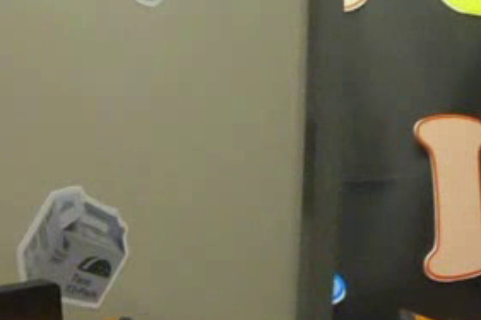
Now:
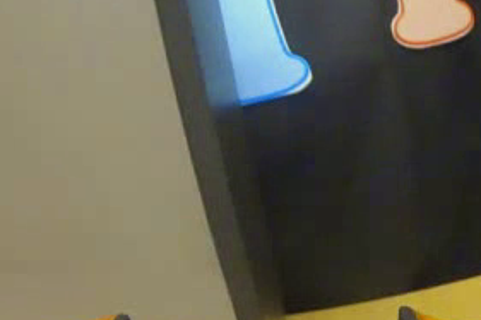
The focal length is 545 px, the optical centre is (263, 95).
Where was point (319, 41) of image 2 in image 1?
[357, 266]
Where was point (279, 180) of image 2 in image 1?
out of view
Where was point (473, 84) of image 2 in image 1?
out of view
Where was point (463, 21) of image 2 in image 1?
out of view
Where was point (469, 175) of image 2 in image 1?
out of view
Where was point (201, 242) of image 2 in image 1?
out of view
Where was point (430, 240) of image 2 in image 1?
out of view
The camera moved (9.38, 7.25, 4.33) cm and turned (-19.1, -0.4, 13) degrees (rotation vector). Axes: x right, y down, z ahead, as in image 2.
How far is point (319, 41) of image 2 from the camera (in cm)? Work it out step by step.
In image 1: (357, 266)
Lens distortion: too large to triangulate
Depth ≈ 78.8 cm
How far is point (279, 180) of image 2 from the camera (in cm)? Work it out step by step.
In image 1: out of view, so can't triangulate
Depth ≈ 78.6 cm
